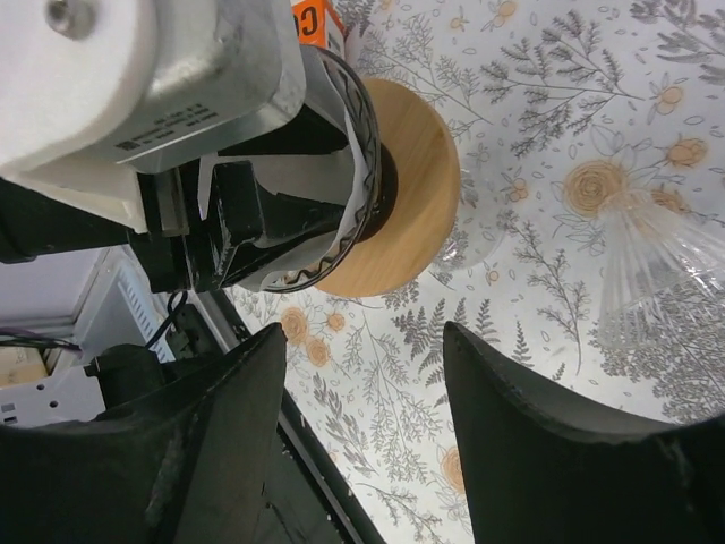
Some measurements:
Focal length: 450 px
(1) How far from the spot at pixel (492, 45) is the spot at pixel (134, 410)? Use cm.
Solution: Straight line: 36.6 cm.
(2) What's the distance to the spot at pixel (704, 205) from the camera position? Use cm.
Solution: Its depth is about 27.3 cm.
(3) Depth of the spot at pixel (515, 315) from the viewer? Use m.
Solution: 0.337 m, roughly.
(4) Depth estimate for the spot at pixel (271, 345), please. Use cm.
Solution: 12.4 cm from the camera.
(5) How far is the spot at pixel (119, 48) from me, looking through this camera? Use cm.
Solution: Roughly 6.4 cm from the viewpoint.
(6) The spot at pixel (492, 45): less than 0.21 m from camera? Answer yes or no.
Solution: No
